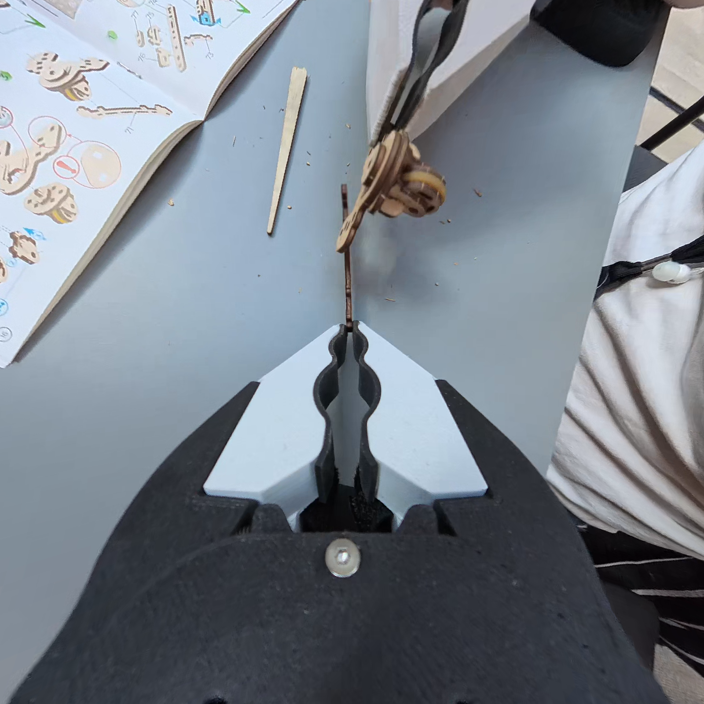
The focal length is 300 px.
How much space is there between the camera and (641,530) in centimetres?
26.8

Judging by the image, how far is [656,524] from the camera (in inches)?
9.65

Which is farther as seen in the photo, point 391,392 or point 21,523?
point 21,523

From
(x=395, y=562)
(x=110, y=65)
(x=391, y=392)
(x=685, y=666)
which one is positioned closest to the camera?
(x=395, y=562)

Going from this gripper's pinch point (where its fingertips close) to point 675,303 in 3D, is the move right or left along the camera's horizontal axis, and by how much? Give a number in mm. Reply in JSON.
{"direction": "right", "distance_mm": 215}

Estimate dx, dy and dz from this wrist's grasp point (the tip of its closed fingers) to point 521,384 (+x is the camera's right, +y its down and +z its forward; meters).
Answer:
(0.107, 0.035, 0.034)

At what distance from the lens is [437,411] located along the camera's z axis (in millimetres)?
84

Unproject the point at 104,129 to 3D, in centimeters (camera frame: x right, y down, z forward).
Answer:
(-11.5, -10.4, 13.8)

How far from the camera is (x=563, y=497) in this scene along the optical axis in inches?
11.87

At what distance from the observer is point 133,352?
14.1 cm

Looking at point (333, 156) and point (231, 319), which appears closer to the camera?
point (231, 319)

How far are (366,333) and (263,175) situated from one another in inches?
4.50

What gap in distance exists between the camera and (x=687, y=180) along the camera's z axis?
21.3 centimetres

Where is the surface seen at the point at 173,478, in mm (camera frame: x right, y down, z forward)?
(-41, 29, 67)

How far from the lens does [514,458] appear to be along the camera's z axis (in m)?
0.071

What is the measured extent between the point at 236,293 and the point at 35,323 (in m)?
0.085

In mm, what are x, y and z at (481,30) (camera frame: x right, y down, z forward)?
(46, -115, 105)

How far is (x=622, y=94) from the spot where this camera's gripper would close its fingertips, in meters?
0.301

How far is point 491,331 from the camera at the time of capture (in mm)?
186

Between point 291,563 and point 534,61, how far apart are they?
0.336 meters

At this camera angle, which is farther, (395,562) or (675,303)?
(675,303)

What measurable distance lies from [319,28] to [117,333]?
0.708 ft

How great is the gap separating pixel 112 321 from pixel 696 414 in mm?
332

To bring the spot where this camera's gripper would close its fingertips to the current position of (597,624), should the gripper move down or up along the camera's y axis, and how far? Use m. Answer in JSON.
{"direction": "down", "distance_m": 0.057}

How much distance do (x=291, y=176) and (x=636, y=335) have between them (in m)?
0.255

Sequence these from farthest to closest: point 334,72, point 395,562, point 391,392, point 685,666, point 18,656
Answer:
point 685,666 → point 334,72 → point 18,656 → point 391,392 → point 395,562

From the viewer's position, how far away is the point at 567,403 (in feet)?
0.828
